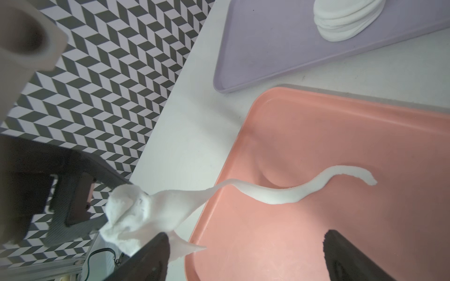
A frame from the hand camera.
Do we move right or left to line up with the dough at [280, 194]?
right
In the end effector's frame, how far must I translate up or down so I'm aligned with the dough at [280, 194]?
29 mm down
